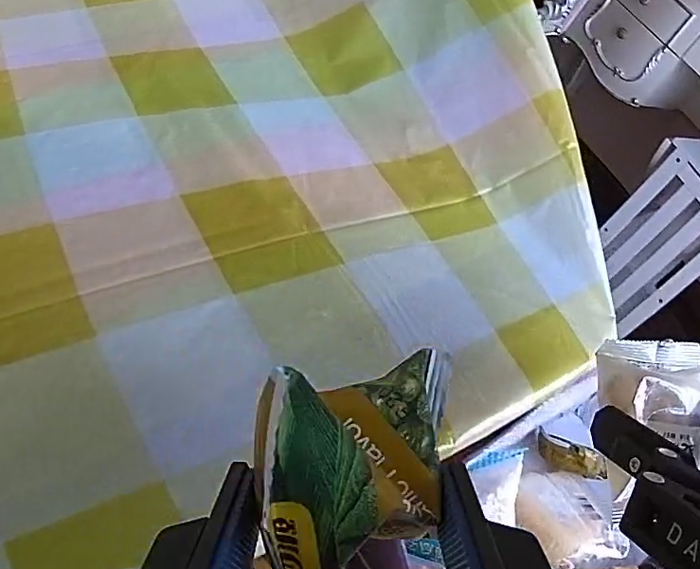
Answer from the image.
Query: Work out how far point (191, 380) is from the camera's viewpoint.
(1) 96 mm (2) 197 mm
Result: (2) 197 mm
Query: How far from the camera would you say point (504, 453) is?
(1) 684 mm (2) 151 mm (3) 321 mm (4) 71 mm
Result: (3) 321 mm
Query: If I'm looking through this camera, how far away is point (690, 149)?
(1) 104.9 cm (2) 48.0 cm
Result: (1) 104.9 cm
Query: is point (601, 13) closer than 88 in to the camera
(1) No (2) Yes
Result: (2) Yes
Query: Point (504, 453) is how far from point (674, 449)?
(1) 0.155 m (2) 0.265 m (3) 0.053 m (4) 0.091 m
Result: (1) 0.155 m
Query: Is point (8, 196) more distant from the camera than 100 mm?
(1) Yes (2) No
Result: (1) Yes
